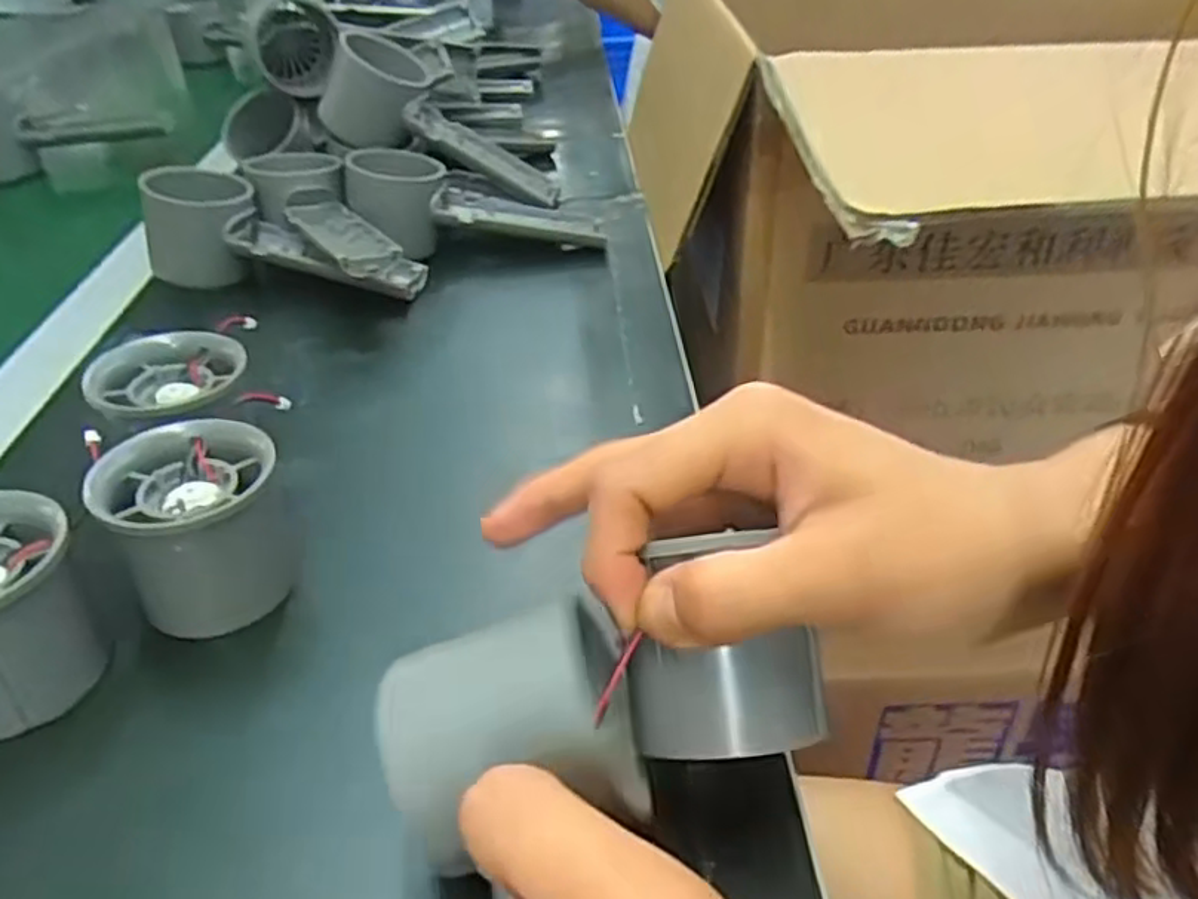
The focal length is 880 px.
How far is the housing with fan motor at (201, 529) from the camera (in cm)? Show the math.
Opposite edges: (187, 420), (188, 640)
Physical size ≈ 7.4 cm
Size in pixels = √((188 − 187)² + (640 − 420)²) = 220 px
Distance = focal length × physical size ÷ size in pixels = 880 × 7.4 ÷ 220 = 29.6 cm
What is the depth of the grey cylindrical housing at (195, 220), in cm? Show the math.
Opposite edges: (195, 166), (195, 289)
Physical size ≈ 7.1 cm
Size in pixels = 289 − 166 = 123 px
Distance = focal length × physical size ÷ size in pixels = 880 × 7.1 ÷ 123 = 50.8 cm
